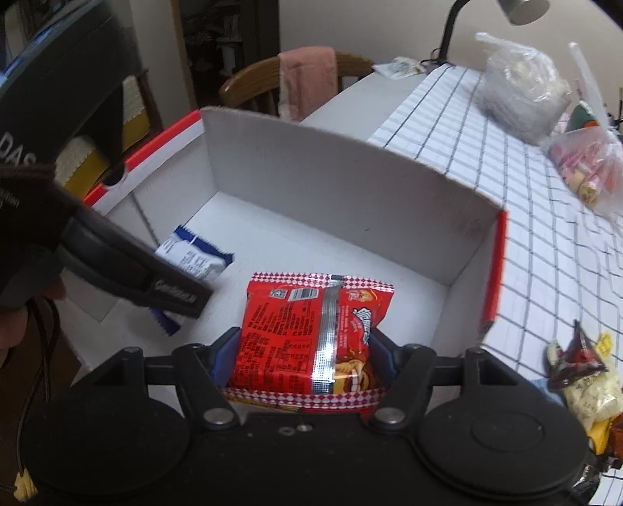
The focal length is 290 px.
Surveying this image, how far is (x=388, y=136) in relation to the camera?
390mm

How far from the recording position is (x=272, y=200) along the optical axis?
0.937 ft

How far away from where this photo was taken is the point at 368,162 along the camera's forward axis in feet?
0.664

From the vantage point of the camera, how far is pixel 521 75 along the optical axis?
0.362m

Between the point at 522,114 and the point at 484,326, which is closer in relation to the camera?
the point at 484,326

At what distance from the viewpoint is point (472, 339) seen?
0.129 meters

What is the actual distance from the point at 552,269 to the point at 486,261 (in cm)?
21.5

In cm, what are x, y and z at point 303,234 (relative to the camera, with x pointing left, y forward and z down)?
(0.4, 28.2, -2.9)

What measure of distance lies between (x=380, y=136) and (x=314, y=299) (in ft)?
1.083

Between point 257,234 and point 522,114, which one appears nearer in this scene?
point 257,234

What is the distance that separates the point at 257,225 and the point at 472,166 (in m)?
0.326

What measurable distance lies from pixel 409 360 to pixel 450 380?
18mm

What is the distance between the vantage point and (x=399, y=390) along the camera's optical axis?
67mm

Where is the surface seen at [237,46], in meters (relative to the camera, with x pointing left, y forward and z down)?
(0.686, 2.209, -2.151)

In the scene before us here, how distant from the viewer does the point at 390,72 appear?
0.582 meters

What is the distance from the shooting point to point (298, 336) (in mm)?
133

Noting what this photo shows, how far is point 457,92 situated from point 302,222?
579mm

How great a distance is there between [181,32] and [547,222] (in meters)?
2.130

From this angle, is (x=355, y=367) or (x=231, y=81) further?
(x=231, y=81)

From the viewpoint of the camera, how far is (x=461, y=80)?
0.555 m

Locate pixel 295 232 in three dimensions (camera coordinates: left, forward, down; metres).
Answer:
(0.011, 0.283, -0.031)

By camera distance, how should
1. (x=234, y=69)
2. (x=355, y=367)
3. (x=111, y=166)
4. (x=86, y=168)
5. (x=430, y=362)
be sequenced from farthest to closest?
(x=234, y=69) → (x=111, y=166) → (x=86, y=168) → (x=355, y=367) → (x=430, y=362)

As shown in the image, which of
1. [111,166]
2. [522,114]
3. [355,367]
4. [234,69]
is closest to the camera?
[355,367]
